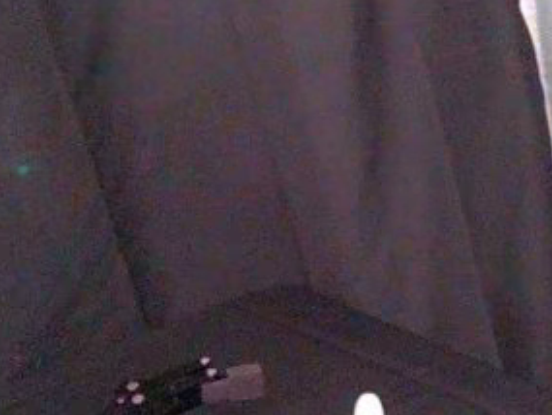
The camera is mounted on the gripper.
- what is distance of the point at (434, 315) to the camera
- 93.4 cm
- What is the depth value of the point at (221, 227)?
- 86.5 cm
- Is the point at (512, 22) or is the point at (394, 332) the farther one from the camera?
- the point at (512, 22)
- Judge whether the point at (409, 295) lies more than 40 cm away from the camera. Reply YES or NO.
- YES
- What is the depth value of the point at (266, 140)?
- 85.8 cm
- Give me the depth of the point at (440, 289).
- 92.7 cm
